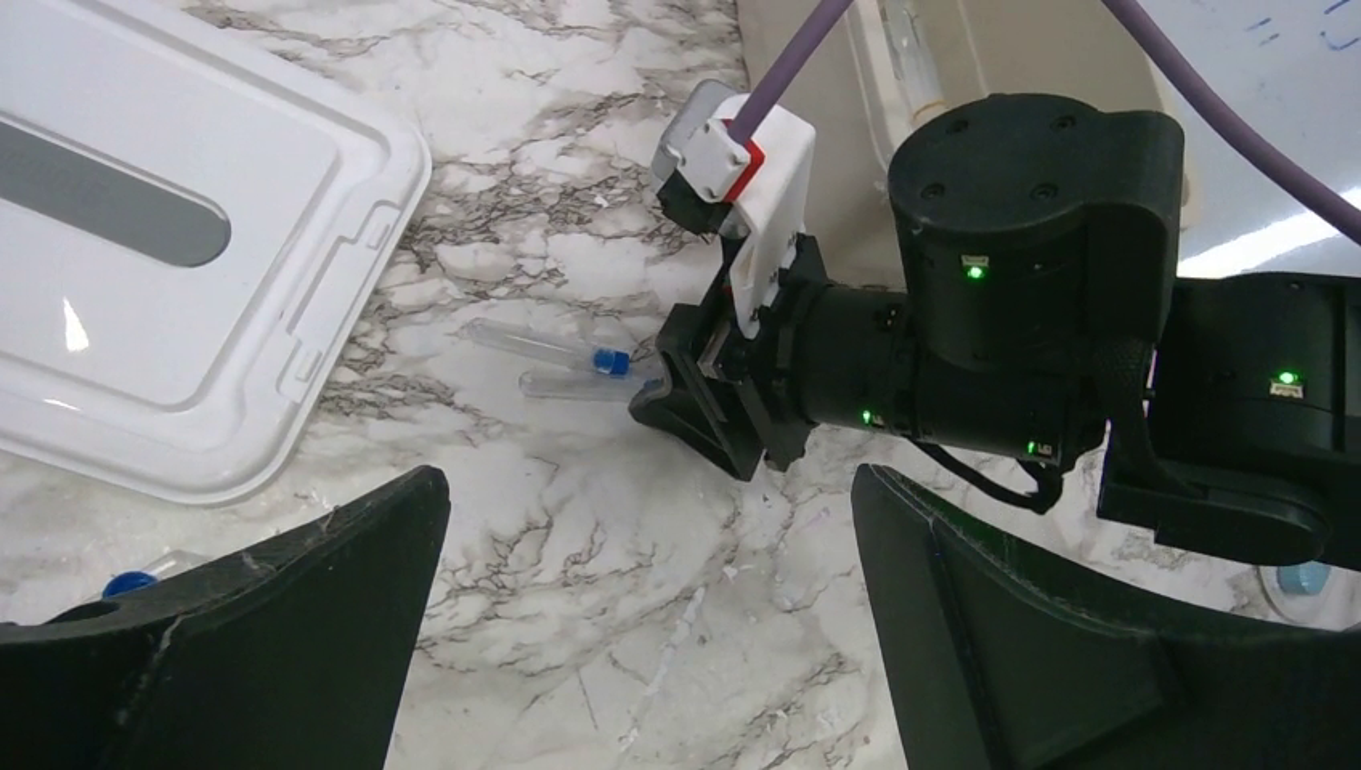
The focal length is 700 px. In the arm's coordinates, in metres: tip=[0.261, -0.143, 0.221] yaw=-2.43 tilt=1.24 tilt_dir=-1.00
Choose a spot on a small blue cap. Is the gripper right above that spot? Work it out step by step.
Small blue cap: pixel (612, 360)
Where the gripper would land: (509, 568)
Offset right in the image ≈ 0.042 m
Offset up in the image ≈ 0.107 m
Image right, in the arm's axes = (cos(yaw), sin(yaw)) = (cos(-2.43), sin(-2.43)) = (-0.757, -0.653)
Image up, in the arm's axes = (-sin(yaw), cos(yaw)) = (0.653, -0.757)
Move = offset right × image right + offset up × image up = 0.042 × (-0.757, -0.653) + 0.107 × (0.653, -0.757) = (0.038, -0.108) m
Target = tip + move = (0.261, -0.143) + (0.038, -0.108) = (0.299, -0.251) m
Length of the move = √(0.038² + (-0.108)²) = 0.114 m
Lined up (within 0.02 m)? 0.114 ≥ 0.02, so no
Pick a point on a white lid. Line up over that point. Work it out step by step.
White lid: pixel (186, 148)
Where the gripper would land: (509, 568)
Offset right in the image ≈ -0.164 m
Offset up in the image ≈ 0.181 m
Image right, in the arm's axes = (cos(yaw), sin(yaw)) = (cos(-2.43), sin(-2.43)) = (-0.757, -0.653)
Image up, in the arm's axes = (-sin(yaw), cos(yaw)) = (0.653, -0.757)
Move = offset right × image right + offset up × image up = -0.164 × (-0.757, -0.653) + 0.181 × (0.653, -0.757) = (0.242, -0.030) m
Target = tip + move = (0.261, -0.143) + (0.242, -0.030) = (0.503, -0.173) m
Length of the move = √(0.242² + (-0.030)²) = 0.244 m
Lined up before the move (within 0.02 m)? 0.244 ≥ 0.02, so no
